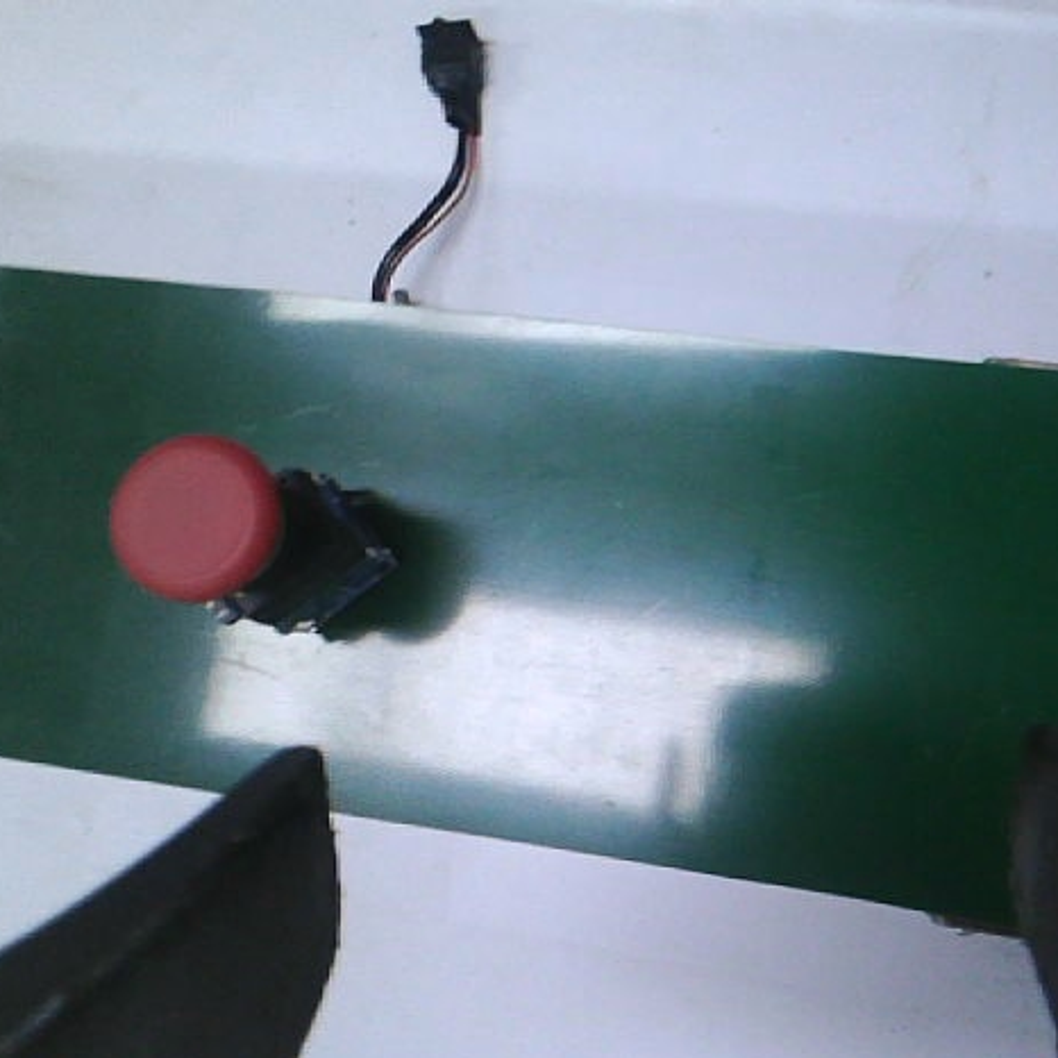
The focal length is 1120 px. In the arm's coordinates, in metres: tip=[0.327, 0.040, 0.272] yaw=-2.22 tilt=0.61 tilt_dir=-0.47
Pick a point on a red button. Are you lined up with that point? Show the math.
Red button: at (198, 523)
Where the gripper would land if lowered straight down: (778, 803)
Offset right in the picture ≈ -0.116 m
Offset up in the picture ≈ 0.060 m
Picture right, in the arm's axes = (cos(yaw), sin(yaw)) = (cos(-2.22), sin(-2.22)) = (-0.605, -0.797)
Picture up, in the arm's axes = (-sin(yaw), cos(yaw)) = (0.797, -0.605)
Move = offset right × picture right + offset up × picture up = -0.116 × (-0.605, -0.797) + 0.060 × (0.797, -0.605) = (0.118, 0.056) m
Goal = tip + move = (0.327, 0.040) + (0.118, 0.056) = (0.445, 0.096) m
Distance to move = √(0.118² + 0.056²) = 0.131 m
Lined up (within 0.02 m)? 0.131 ≥ 0.02, so no
